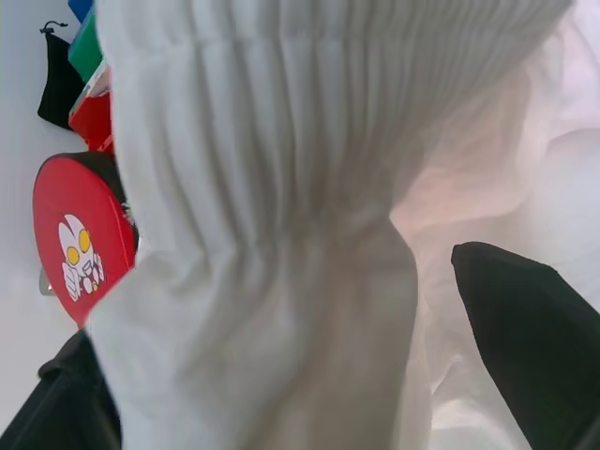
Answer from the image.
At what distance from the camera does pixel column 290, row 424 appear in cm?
7.0
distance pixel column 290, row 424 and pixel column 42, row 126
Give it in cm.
64.6
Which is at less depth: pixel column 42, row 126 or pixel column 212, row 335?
pixel column 212, row 335
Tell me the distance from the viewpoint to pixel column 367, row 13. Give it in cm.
7.5
